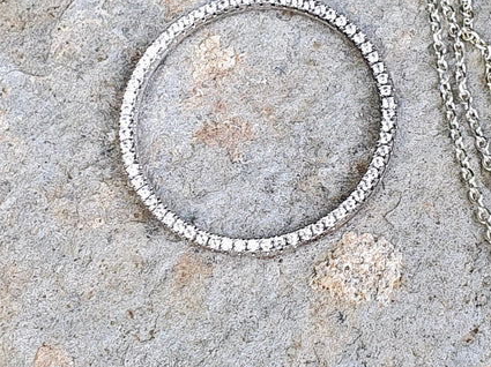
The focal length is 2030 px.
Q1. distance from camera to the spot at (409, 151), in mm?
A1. around 225mm

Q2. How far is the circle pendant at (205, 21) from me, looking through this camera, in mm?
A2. around 233mm

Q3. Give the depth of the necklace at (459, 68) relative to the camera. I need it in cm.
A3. around 22.9cm

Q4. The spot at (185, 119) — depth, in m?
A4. around 0.228m

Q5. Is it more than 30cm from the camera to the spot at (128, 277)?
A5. no

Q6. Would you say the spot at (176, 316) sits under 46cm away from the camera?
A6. yes

